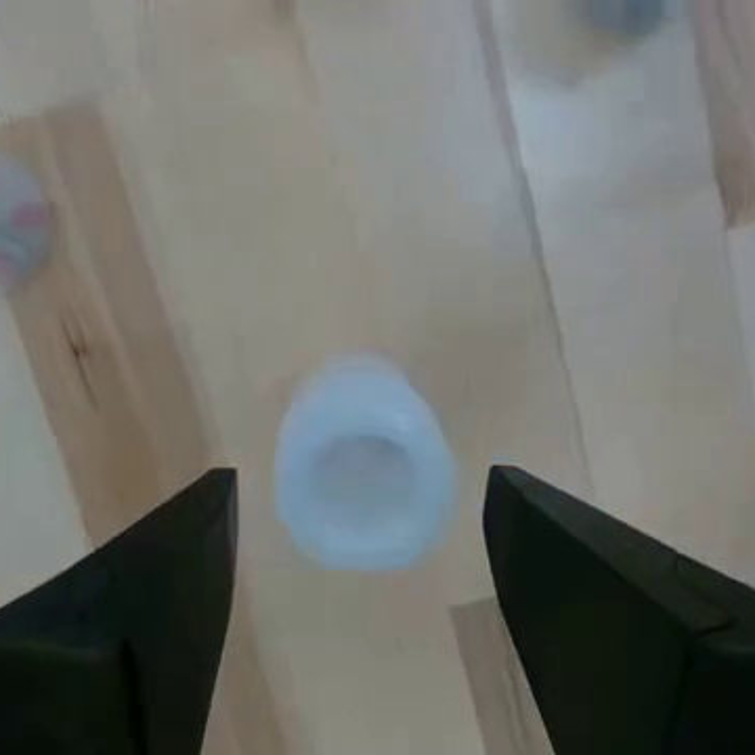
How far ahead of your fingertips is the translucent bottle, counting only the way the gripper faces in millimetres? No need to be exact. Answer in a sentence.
For the fingertips to be even with the translucent bottle, the arm must advance 9 millimetres.
